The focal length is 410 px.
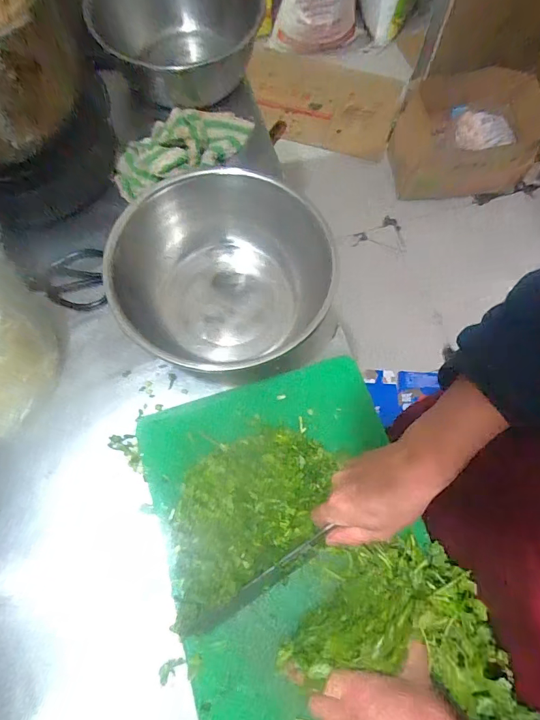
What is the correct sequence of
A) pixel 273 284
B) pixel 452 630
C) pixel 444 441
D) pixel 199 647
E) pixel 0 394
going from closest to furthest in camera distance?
pixel 444 441
pixel 452 630
pixel 199 647
pixel 0 394
pixel 273 284

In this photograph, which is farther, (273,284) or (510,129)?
(510,129)

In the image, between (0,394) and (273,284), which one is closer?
(0,394)

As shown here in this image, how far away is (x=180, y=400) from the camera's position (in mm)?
596

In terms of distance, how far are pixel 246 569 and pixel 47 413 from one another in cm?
34.8

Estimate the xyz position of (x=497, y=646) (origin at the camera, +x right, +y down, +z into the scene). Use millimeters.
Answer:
(233, 293, 420)

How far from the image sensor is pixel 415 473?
0.378 meters

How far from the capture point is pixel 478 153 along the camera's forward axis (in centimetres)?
153.0

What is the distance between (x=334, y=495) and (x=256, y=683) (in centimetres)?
25.5

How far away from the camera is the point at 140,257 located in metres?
0.594

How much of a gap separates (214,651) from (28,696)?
0.230 meters

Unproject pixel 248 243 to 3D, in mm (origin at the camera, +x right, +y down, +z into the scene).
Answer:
(-34, -189, 664)

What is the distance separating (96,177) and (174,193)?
0.609 ft

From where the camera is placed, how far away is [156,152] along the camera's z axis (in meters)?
0.667

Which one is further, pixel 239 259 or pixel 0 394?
pixel 239 259

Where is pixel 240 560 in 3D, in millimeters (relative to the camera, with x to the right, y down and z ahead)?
(-34, 229, 469)

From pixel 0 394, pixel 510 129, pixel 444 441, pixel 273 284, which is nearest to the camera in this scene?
pixel 444 441

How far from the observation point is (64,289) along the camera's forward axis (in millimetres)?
656

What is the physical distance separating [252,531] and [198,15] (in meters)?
0.936

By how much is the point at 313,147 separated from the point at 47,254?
4.924ft

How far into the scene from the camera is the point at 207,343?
621 millimetres

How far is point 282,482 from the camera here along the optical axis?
0.476 meters

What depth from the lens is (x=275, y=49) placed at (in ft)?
6.650
